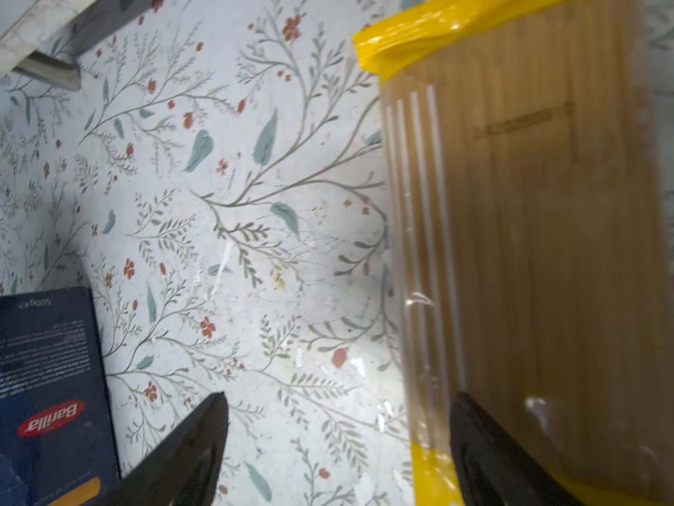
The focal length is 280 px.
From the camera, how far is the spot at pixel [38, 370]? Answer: roughly 23 cm
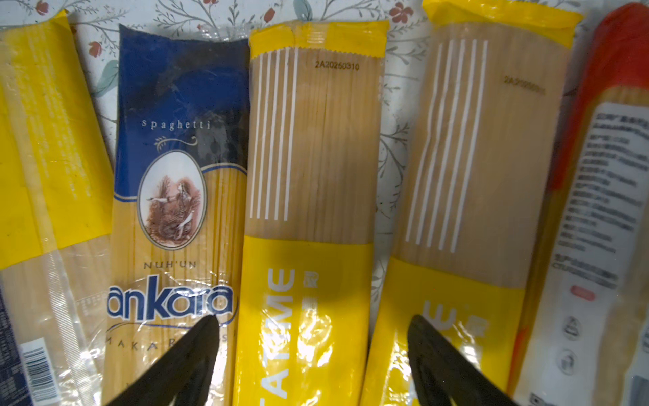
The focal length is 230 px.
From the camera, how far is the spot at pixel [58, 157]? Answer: roughly 15 cm
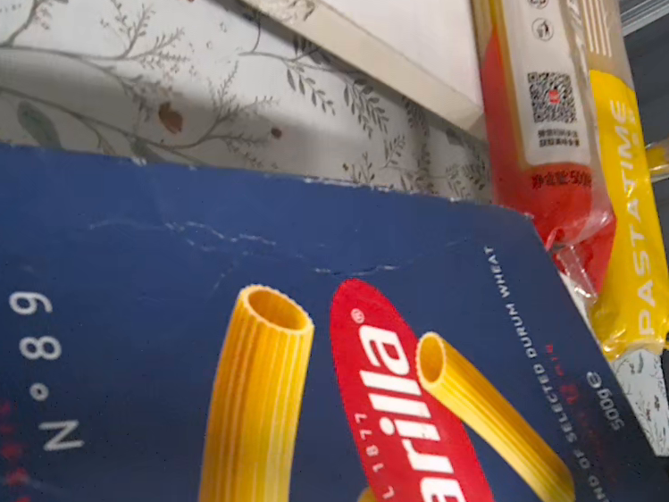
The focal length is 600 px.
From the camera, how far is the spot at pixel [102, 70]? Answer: roughly 23 cm
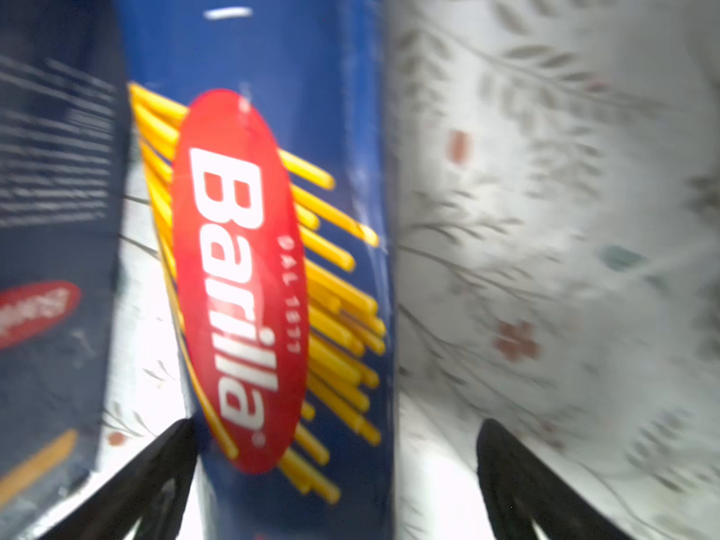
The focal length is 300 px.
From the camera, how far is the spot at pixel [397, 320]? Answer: roughly 11 cm
